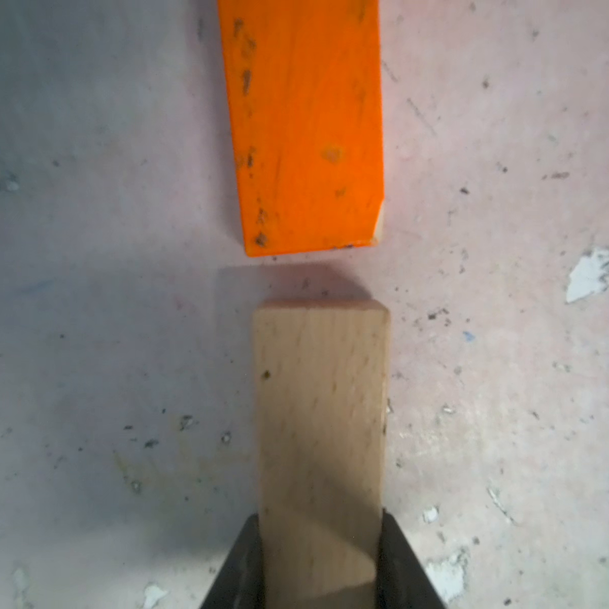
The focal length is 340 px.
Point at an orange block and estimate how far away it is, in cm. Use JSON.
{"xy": [301, 49], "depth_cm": 5.9}
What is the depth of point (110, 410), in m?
0.084
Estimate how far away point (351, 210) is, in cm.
6.6
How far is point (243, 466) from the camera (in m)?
0.089
